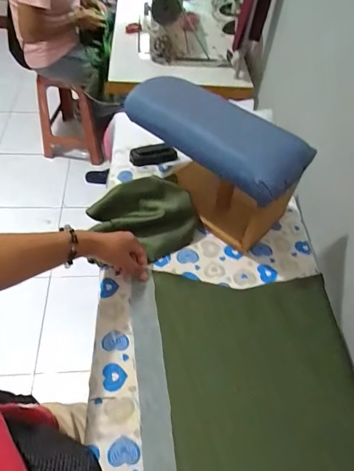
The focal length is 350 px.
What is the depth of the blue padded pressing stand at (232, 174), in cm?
67.0
